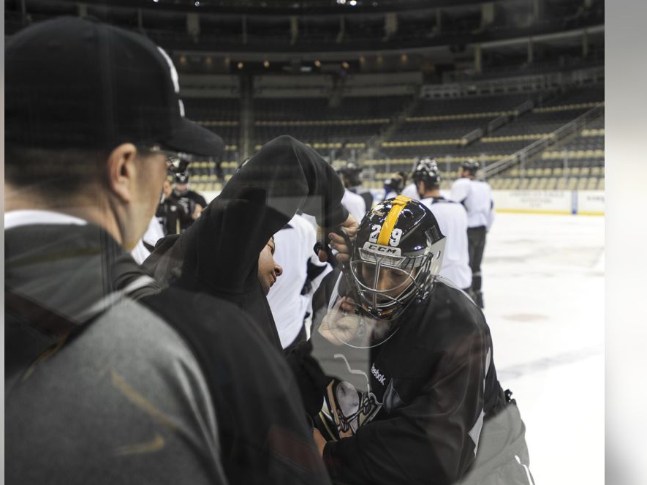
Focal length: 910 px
the goalie mask at <395, 257> physical width (feet) = 0.7
camera-to-goalie mask at <395, 257> distance (feet) = 7.0
